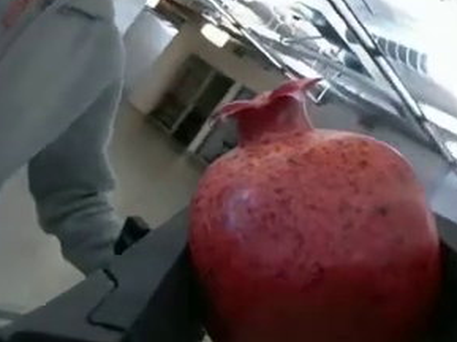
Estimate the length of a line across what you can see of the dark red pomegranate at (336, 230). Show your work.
Physical size ≈ 3.9 cm
Edges: (194, 260), (429, 212)
Size in pixels = sqrt((429 - 194)^2 + (260 - 212)^2) = 240 px
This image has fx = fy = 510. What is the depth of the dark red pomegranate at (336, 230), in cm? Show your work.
Distance from the camera = focal length * physical size / size in pixels = 510 * 3.9 / 240 = 8.3 cm
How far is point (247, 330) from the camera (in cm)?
8.0
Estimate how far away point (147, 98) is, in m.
5.173
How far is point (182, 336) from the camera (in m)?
0.082
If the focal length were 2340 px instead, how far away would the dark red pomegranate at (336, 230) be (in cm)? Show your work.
Distance from the camera = focal length * physical size / size in pixels = 2340 * 3.9 / 240 = 38.0 cm
